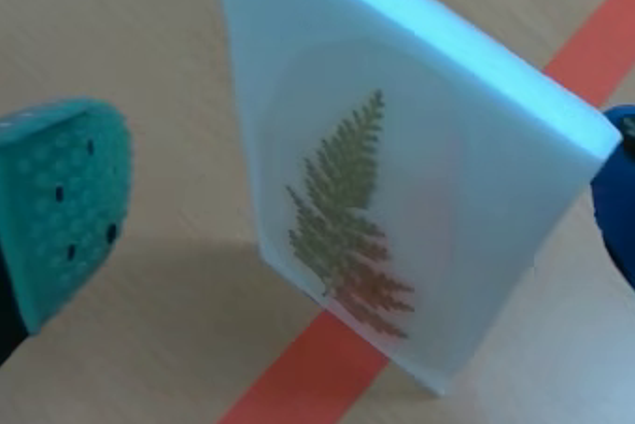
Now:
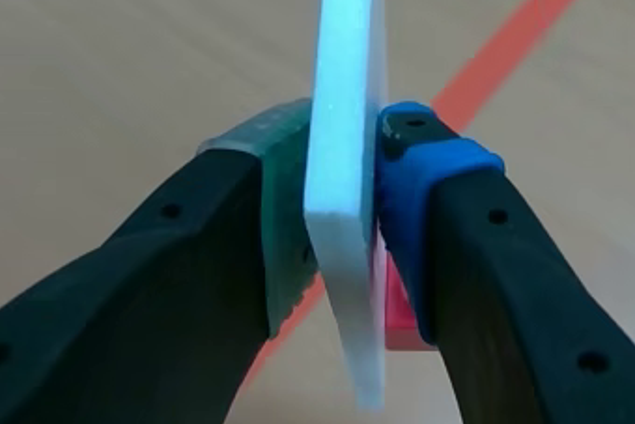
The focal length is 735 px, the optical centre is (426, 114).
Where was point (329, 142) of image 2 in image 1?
moved
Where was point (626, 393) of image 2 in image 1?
on the gripper
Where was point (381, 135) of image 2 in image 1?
on the gripper
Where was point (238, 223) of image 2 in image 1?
on the gripper
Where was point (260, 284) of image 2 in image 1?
on the gripper
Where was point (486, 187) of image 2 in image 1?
on the gripper
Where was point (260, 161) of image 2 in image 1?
on the gripper
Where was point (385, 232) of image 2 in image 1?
on the gripper
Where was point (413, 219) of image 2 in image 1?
on the gripper
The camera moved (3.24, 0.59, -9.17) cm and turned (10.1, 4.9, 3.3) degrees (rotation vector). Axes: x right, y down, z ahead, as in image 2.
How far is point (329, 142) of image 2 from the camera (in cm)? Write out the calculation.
Match in image 1: it moved, so can't triangulate
Depth by eye ≈ 9.3 cm
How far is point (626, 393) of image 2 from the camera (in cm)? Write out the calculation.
Match in image 1: it moves with the camera, so can't triangulate
Depth by eye ≈ 6.0 cm
